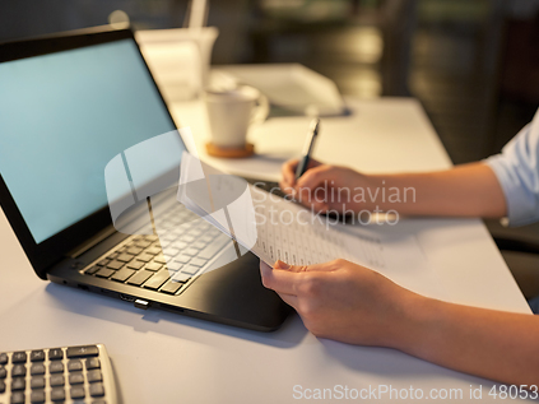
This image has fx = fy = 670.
Measure the width of the pen at (307, 148) from the image. In cm, please.

about 1 cm

ok so the white cup at (233, 114) and the laptop keyboard, which one is further away from the camera in this shot

the white cup

Tell me the width of the white cup at (233, 114) in the real world. In cm, please.

about 8 cm

